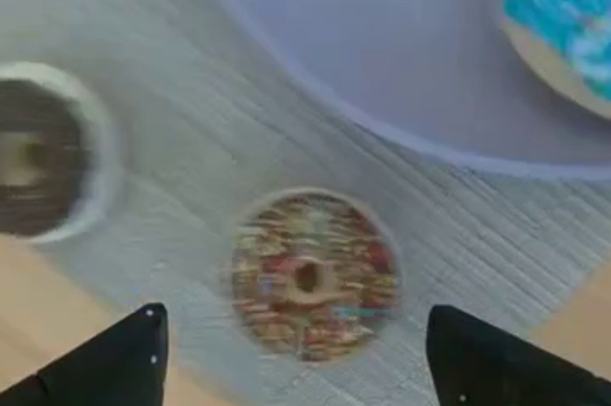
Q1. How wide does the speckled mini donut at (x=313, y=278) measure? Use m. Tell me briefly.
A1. The speckled mini donut at (x=313, y=278) measures 0.047 m across.

